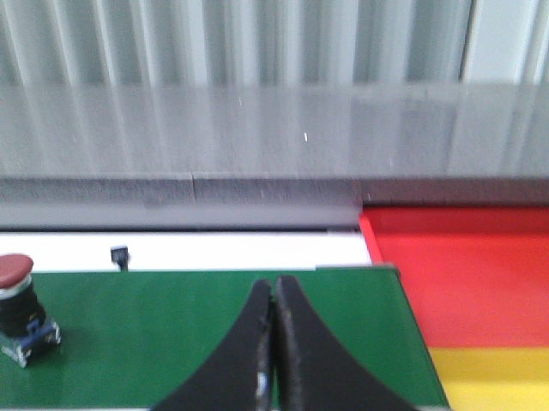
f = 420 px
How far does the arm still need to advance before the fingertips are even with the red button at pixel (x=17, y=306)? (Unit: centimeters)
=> 14 cm.
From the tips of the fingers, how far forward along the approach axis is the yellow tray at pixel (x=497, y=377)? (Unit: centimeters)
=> 18 cm.
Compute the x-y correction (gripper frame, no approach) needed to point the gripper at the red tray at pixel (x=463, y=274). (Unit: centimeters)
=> 22 cm right and 19 cm down.
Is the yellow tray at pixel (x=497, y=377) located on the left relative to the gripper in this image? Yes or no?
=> No.
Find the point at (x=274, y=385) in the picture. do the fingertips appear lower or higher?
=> Higher.
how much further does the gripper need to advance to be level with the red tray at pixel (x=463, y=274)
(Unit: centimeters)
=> 33 cm.
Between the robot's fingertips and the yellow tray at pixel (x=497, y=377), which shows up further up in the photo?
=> The robot's fingertips.
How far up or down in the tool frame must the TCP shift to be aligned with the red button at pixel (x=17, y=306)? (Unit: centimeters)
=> 10 cm down.
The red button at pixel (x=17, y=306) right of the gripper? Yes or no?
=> No.
